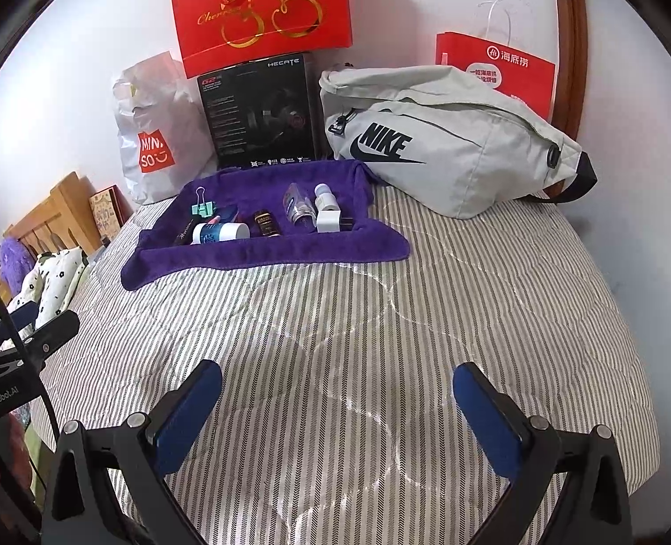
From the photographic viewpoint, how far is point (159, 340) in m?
0.259

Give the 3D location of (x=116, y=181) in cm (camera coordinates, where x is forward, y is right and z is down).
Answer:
(63.6, -71.5, -31.0)

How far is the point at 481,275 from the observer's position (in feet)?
0.937

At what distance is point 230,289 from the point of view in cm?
30.5

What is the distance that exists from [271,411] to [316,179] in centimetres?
36.8

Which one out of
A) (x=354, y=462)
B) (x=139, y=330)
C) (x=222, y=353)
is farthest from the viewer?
(x=139, y=330)

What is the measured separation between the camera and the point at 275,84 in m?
0.391

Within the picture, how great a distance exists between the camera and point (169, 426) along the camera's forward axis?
63 mm

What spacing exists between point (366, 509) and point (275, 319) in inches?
7.78

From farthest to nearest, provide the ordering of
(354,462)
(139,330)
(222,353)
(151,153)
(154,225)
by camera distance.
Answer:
(151,153)
(154,225)
(139,330)
(222,353)
(354,462)

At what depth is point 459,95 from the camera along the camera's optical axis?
0.275 m

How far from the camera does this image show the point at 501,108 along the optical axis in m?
0.231

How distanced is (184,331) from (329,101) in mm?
420

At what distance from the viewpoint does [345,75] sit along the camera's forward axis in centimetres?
35.6

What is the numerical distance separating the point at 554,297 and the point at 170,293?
0.486 metres

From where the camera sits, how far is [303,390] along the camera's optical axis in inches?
8.42

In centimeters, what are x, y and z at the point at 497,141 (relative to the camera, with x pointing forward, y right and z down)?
(25.5, 19.2, -15.9)

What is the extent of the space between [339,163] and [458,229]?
0.222 meters

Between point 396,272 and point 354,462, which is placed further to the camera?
point 396,272

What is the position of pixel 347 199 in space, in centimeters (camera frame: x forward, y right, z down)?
(40.2, 1.8, -11.1)

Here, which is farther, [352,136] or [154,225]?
[352,136]

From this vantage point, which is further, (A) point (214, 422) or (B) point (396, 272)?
(B) point (396, 272)

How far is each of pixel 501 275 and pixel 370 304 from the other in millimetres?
168
